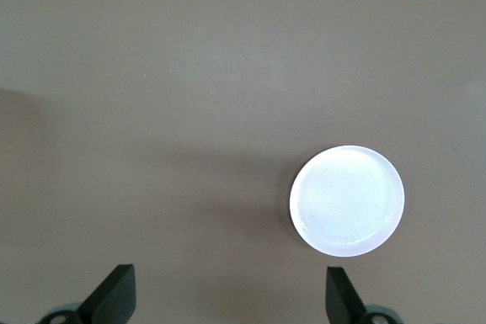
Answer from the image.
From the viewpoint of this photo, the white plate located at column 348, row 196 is 53.6 cm away.
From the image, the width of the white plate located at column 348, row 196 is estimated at 18.6 cm.
